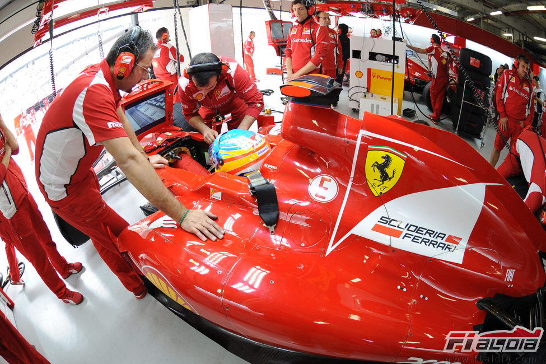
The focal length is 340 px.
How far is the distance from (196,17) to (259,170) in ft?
14.3

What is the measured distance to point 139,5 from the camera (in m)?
3.99

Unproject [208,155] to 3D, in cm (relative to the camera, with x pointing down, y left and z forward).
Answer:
(-24, 59, 312)

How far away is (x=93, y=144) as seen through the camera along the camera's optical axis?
1816mm

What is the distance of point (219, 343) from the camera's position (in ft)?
6.70

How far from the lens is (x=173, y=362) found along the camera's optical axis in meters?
2.09

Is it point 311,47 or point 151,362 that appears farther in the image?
point 311,47

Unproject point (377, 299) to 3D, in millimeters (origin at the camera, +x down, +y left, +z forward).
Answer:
(533, -471, 1547)

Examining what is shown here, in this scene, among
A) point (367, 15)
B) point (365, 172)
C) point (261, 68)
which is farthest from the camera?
point (261, 68)

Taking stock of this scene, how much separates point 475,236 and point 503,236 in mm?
120

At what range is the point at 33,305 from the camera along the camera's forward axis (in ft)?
8.52

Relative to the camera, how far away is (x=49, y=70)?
405cm

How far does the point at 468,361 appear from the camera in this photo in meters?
1.43

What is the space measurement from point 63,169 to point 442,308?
214cm

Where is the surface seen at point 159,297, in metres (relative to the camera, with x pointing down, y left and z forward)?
(0.77, 0.76, 2.28)

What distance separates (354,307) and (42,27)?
3170 millimetres

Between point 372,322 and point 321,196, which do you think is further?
point 321,196

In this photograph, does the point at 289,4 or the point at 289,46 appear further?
the point at 289,4

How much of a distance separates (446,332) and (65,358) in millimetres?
2244

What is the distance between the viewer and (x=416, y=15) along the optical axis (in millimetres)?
2910

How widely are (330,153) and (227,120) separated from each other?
1.95 m

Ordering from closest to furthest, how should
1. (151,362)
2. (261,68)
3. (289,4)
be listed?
(151,362) < (289,4) < (261,68)

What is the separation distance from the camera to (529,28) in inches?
82.7
